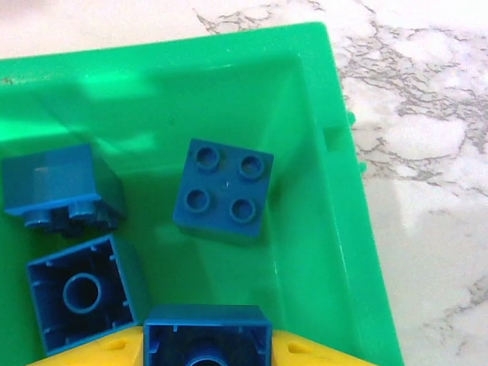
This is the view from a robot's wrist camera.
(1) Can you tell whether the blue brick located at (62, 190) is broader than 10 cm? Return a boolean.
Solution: false
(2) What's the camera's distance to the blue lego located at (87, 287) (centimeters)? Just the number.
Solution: 13
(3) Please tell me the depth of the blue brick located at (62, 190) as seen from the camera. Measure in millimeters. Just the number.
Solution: 119
